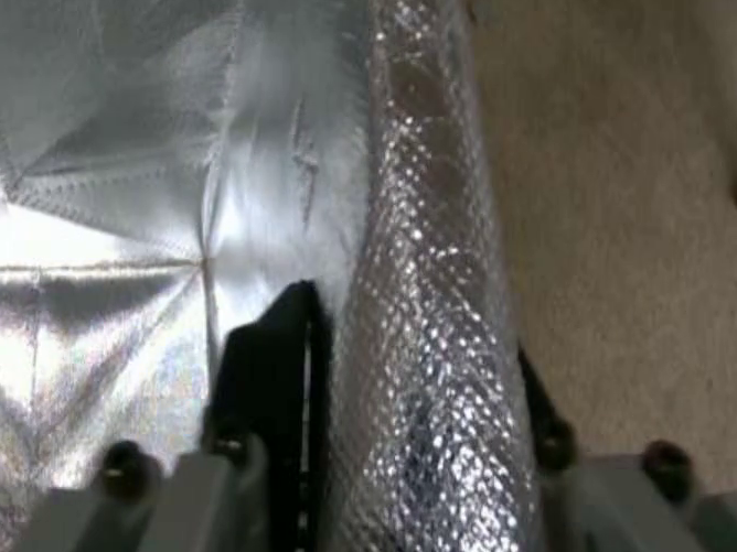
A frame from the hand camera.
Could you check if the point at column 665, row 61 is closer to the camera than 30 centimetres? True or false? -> false
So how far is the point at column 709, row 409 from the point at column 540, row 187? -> That's roughly 176 millimetres.
